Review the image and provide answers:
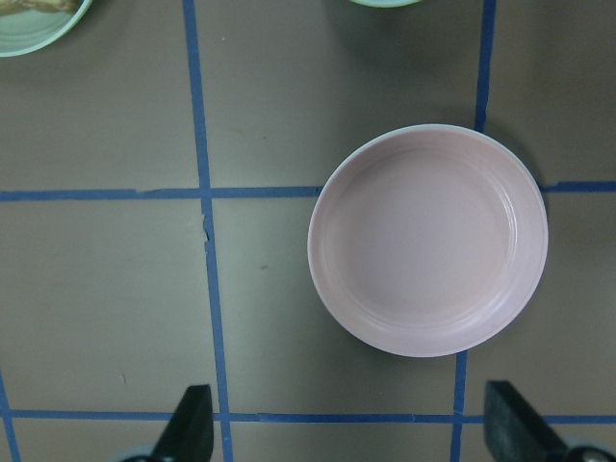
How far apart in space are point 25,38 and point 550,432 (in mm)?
444

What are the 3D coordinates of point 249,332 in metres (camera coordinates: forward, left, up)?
(0.438, 0.060, -0.098)

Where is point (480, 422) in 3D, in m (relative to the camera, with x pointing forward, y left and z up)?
(0.451, -0.172, -0.191)

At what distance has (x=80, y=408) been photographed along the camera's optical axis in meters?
0.470

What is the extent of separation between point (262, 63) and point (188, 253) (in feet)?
0.604

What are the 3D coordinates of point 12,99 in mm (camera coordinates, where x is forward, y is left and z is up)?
(391, 263, 117)

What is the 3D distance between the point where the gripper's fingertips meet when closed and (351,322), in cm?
24.3

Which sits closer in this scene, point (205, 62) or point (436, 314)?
point (205, 62)

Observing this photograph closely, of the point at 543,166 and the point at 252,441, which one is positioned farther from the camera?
the point at 252,441

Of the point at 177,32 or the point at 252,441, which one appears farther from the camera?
the point at 252,441

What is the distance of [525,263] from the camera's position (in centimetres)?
38.3

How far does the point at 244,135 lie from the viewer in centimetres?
39.0

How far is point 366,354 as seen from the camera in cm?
43.8

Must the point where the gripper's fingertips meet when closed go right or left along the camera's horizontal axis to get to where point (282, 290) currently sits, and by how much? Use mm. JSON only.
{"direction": "left", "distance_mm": 39}

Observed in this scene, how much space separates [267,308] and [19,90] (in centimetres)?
29.3

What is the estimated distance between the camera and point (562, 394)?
43.8 centimetres

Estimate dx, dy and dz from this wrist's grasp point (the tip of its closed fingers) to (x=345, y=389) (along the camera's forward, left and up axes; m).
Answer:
(0.288, -0.022, -0.100)

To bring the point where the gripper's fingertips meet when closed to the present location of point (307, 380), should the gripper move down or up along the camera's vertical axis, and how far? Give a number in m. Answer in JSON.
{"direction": "down", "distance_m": 0.091}

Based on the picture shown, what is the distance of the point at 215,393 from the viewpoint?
0.457 m

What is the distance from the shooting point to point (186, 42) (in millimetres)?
372

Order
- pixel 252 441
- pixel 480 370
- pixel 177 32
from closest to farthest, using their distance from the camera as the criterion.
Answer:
1. pixel 177 32
2. pixel 480 370
3. pixel 252 441

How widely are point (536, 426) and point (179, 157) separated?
1.155 ft

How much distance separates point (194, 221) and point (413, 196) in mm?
199

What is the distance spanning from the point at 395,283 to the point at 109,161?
0.921 ft

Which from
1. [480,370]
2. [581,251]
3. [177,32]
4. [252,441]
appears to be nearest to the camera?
[177,32]

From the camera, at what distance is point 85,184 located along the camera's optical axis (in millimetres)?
407

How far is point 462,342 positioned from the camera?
1.312 feet
